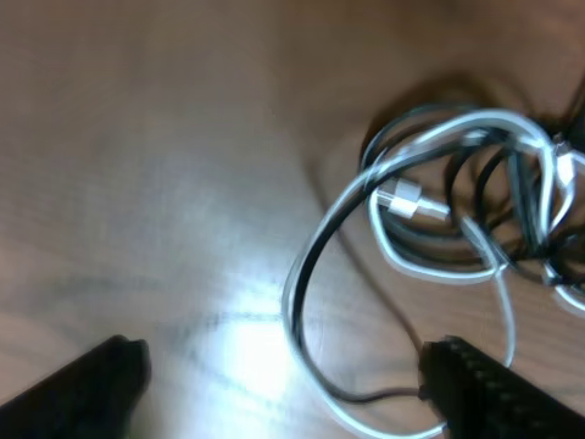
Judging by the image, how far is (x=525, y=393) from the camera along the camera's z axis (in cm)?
6.7

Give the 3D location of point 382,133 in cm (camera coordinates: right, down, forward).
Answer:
(4.7, -4.5, 20.9)

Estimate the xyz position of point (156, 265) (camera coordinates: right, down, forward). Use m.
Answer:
(-0.080, 0.027, 0.232)

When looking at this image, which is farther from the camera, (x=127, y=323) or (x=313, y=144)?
(x=127, y=323)

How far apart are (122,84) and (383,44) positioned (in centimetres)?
13.3

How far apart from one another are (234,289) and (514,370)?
0.188 meters

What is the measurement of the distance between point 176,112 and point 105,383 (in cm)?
15.5

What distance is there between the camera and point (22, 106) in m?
0.203

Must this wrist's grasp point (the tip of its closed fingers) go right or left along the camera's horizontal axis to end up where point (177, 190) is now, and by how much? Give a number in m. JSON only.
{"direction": "left", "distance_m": 0.062}

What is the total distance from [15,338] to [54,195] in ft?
0.341

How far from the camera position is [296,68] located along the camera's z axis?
0.198 metres

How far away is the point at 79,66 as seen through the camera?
197 millimetres

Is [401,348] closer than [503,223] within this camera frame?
No

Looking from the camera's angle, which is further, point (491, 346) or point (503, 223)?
point (491, 346)

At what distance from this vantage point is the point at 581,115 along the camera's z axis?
206mm

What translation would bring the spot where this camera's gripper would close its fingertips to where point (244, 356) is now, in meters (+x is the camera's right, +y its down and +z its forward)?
(-0.029, 0.054, 0.157)

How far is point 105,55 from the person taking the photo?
196 millimetres

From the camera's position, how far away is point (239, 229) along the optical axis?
0.225 metres

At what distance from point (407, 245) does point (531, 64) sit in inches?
4.40

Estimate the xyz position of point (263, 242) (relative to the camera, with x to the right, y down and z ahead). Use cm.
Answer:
(-1.7, 1.3, 22.8)

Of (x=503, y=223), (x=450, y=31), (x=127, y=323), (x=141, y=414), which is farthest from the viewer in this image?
(x=141, y=414)

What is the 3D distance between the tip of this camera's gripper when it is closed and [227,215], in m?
0.137

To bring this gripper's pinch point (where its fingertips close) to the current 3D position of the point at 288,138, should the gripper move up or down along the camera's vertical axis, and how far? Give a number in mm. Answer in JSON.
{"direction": "up", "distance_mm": 77}

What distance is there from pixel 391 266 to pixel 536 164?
9.5cm

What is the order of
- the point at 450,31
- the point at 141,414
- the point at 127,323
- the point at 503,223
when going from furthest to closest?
the point at 141,414, the point at 127,323, the point at 503,223, the point at 450,31

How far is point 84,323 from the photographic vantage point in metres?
0.245

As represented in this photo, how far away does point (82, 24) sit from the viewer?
0.192m
